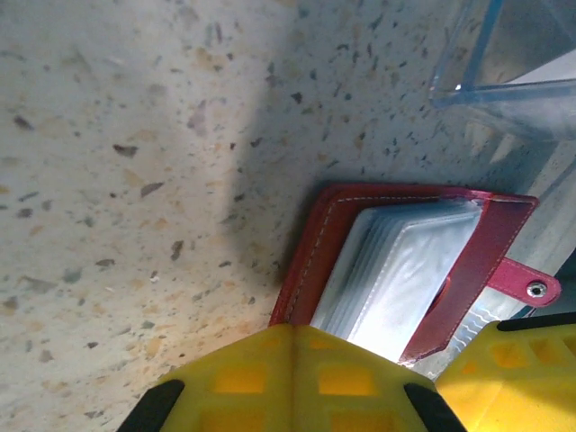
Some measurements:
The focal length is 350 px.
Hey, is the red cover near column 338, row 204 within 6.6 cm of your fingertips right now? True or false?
true

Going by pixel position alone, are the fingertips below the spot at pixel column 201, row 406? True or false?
false

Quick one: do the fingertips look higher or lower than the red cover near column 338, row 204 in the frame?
lower

